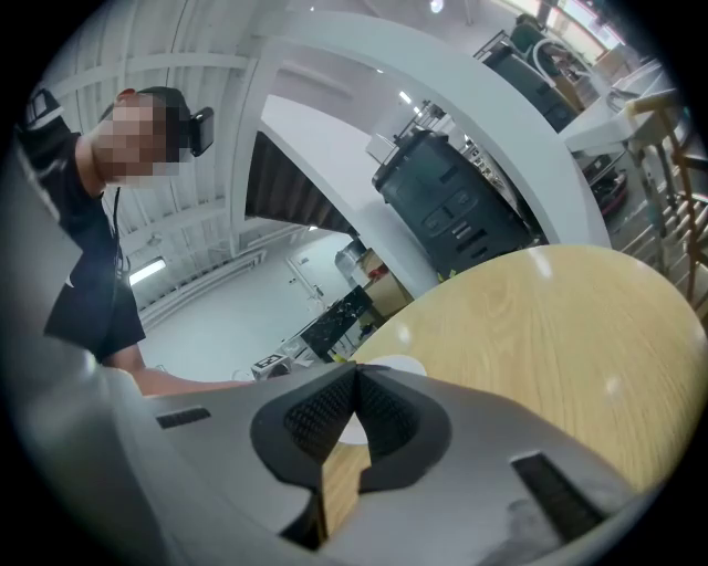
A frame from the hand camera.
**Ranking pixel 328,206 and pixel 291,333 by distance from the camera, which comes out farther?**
pixel 291,333

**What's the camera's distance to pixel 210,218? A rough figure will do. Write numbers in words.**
six feet

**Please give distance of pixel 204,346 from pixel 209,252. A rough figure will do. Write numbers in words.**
five feet

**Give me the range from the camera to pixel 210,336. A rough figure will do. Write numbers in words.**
eight feet

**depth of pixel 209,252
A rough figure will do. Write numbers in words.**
eight feet

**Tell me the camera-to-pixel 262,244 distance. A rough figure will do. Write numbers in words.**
ten feet

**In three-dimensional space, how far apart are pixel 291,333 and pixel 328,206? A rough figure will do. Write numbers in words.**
eight feet

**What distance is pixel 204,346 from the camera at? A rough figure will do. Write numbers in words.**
seven feet

